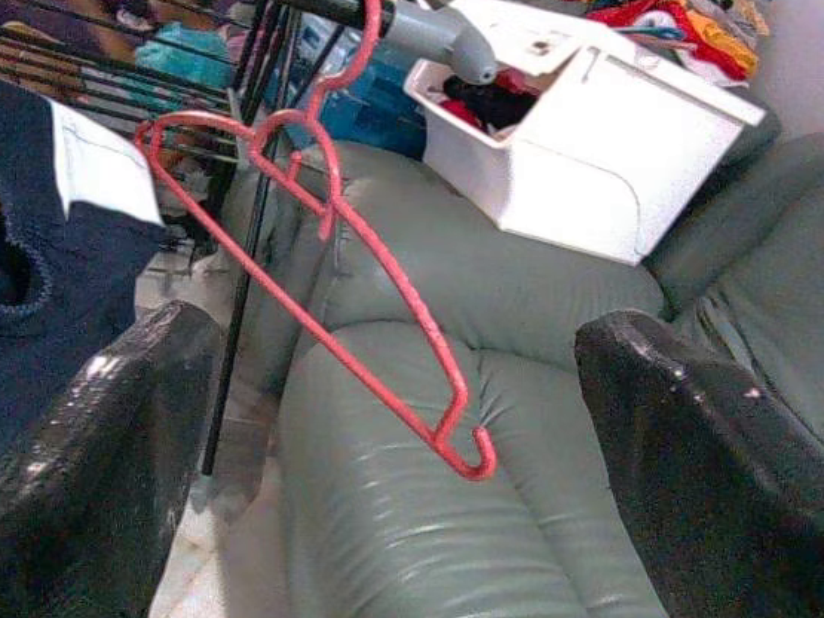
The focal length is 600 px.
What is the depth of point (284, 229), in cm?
101.6
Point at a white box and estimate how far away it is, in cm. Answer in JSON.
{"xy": [588, 134], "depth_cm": 82.9}
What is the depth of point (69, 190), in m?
0.35
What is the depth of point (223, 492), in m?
0.97
